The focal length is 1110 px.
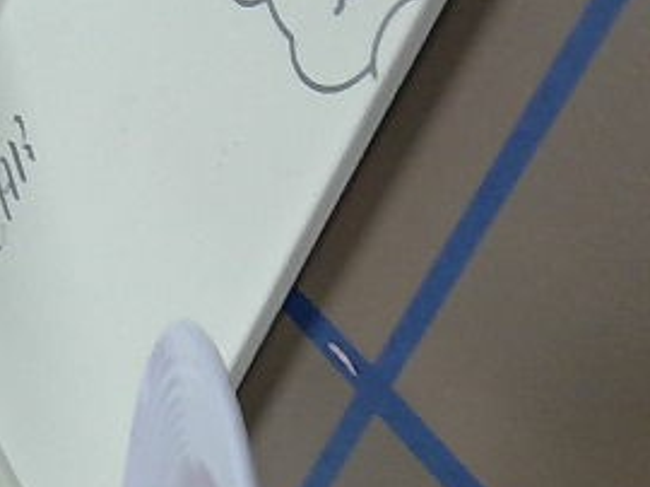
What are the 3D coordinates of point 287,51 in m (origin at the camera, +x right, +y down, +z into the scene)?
(-0.013, -0.064, 0.386)

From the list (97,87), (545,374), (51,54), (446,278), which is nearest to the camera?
(545,374)

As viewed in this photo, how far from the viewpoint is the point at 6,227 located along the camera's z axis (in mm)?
521

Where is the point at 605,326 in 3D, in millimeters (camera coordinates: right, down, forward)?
(71, 22, 294)

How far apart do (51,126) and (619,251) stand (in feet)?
0.946

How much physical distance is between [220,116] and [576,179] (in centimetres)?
15.1

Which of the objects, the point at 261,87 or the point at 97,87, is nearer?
the point at 261,87

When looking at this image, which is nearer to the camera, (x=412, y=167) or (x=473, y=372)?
(x=473, y=372)

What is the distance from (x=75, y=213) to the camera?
47.7cm

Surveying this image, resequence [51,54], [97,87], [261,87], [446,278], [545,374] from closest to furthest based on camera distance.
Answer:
[545,374], [446,278], [261,87], [97,87], [51,54]

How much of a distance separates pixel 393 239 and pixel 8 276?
0.240 meters

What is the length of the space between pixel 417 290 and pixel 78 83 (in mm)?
214

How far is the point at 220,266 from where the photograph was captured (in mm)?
403

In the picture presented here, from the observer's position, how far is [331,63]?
0.371 meters

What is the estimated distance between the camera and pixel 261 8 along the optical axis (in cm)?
39.8

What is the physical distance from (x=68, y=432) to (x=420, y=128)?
0.220m

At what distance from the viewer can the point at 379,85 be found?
13.33 inches

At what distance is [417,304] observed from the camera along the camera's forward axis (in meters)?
0.338

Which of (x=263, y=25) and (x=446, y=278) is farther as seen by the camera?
(x=263, y=25)

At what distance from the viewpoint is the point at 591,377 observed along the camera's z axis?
0.296 metres

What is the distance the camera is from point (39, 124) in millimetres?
504

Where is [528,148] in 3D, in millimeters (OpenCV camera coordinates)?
(55, -25, 316)

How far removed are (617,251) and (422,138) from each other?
75 mm
